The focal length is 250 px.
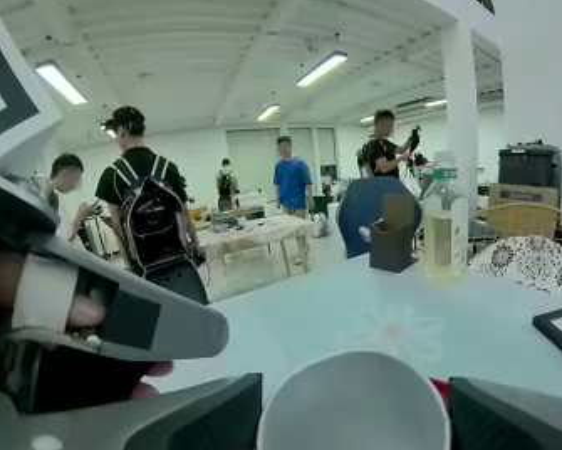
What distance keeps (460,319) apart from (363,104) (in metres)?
5.75

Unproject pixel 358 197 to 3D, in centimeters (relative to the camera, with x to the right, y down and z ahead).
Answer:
(36.4, -14.0, 118.7)

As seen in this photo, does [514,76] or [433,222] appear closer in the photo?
[433,222]

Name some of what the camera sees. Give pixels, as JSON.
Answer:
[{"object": "white paper cup", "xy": [354, 440]}]

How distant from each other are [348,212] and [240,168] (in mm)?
4905

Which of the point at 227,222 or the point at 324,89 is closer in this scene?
the point at 227,222

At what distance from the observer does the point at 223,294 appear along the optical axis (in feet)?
9.15

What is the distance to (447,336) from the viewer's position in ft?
0.84

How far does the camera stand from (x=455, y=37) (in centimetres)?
181.2

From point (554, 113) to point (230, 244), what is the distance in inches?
130.97

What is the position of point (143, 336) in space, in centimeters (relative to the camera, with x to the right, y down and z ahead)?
(-5.5, 4.1, 9.3)

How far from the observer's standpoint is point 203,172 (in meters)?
5.88

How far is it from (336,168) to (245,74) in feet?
8.76

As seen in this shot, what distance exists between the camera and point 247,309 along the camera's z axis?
455mm

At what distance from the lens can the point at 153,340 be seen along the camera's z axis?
0.317 feet

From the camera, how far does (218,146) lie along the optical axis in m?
5.85

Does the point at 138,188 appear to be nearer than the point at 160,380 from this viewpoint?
No

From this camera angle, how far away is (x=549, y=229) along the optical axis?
1258 millimetres
